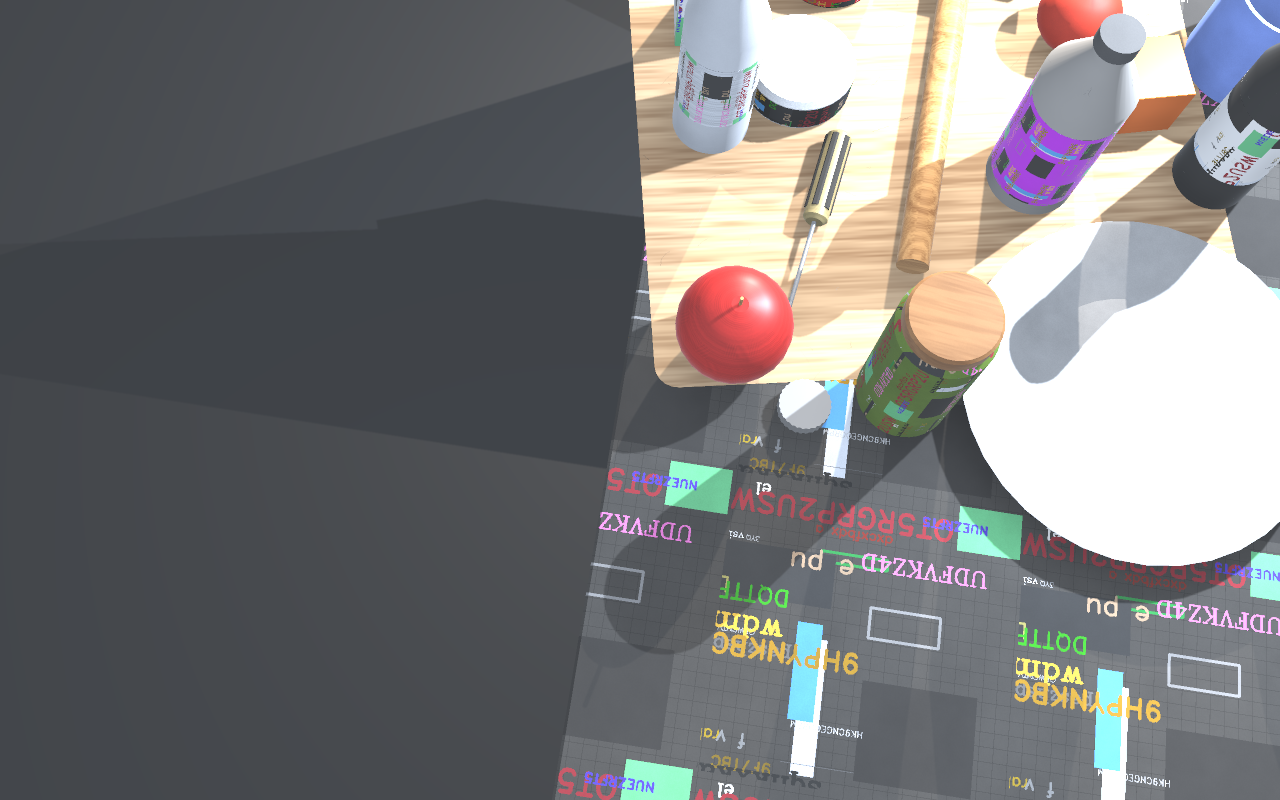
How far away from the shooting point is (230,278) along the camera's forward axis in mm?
1759

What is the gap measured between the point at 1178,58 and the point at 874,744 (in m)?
0.56

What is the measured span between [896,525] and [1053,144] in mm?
289

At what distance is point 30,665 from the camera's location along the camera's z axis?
1592 mm

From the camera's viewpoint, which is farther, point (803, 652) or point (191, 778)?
point (191, 778)

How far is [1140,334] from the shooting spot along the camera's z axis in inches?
39.12

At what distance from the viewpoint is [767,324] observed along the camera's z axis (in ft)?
2.99

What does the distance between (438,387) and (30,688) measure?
0.60 m

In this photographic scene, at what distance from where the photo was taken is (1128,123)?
3.400 ft

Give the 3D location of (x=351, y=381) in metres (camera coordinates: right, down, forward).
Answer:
(-0.373, -0.024, 1.720)

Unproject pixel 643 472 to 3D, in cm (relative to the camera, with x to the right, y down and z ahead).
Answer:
(0.2, 5.2, 95.0)

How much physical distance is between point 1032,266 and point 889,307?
11.0 cm

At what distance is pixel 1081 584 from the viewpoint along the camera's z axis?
0.94m

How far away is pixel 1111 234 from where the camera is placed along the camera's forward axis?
3.285 feet

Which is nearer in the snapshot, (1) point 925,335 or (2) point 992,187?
(1) point 925,335

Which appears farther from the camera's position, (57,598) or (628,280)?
(628,280)

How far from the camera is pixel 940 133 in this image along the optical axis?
3.338 ft
